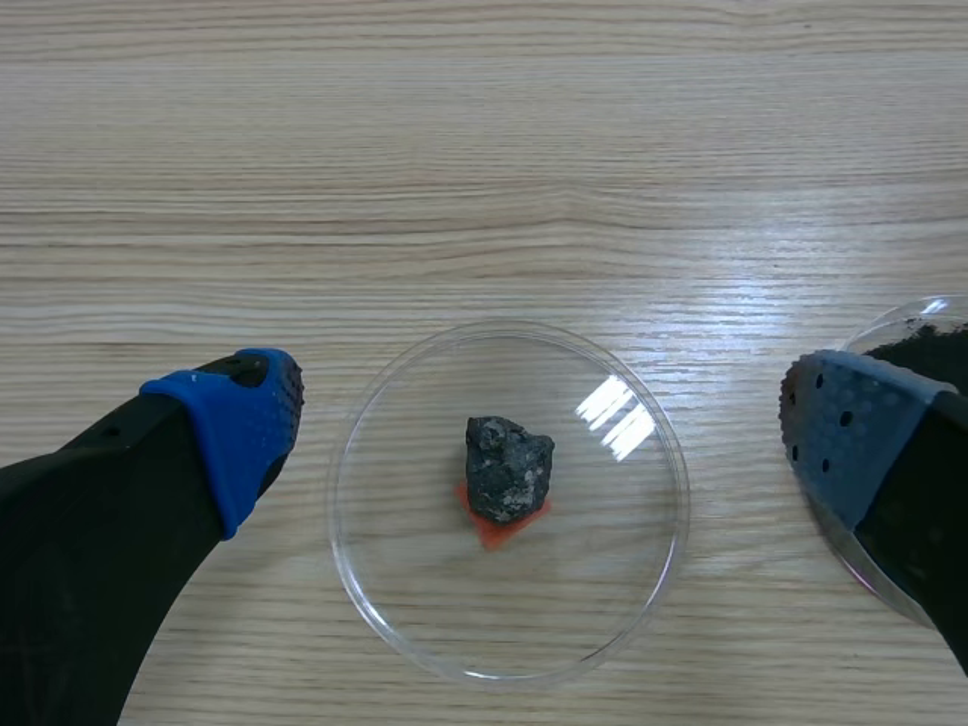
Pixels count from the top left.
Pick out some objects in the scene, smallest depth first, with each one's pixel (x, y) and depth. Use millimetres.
dark gray rock: [508, 468], 147 mm
clear petri dish: [570, 589], 156 mm
orange paper piece: [492, 536], 161 mm
black powder: [936, 356], 173 mm
clear petri dish: [949, 313], 178 mm

